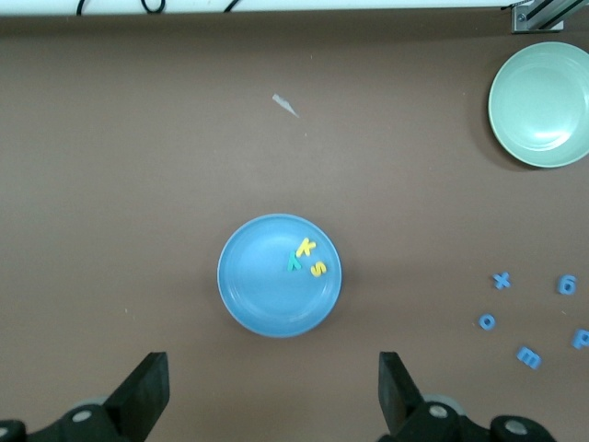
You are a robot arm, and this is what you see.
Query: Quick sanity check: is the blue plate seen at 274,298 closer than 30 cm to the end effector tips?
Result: Nope
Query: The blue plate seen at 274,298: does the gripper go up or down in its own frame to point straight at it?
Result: Down
